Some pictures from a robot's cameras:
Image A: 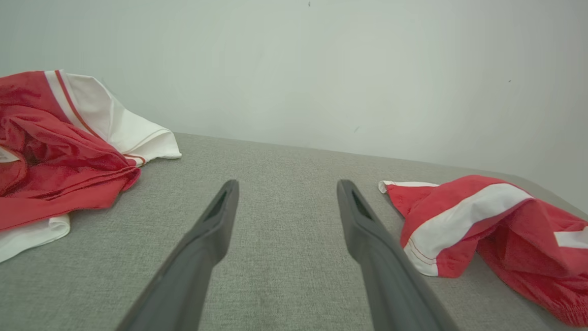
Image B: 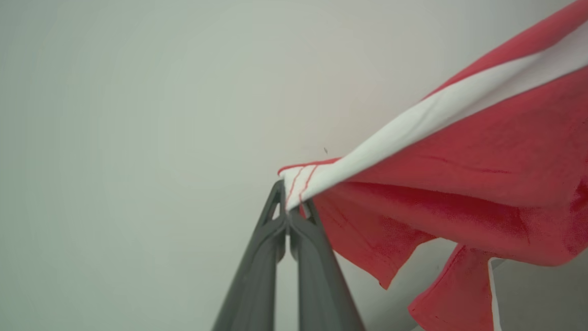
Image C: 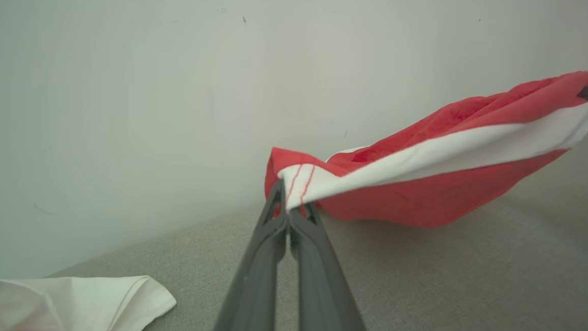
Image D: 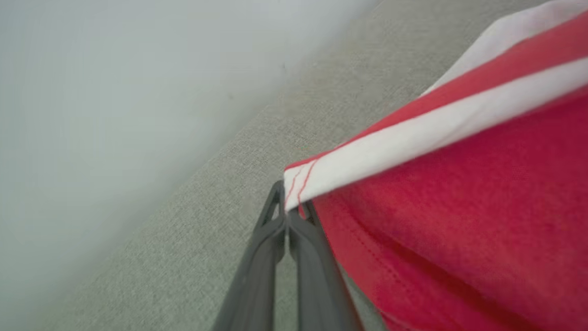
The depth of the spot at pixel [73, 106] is 19.5 centimetres.
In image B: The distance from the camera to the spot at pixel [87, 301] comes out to 27.1 centimetres.
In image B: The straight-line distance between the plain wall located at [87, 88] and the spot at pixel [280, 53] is 20.7 centimetres.
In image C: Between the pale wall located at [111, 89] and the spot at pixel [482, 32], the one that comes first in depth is the pale wall located at [111, 89].
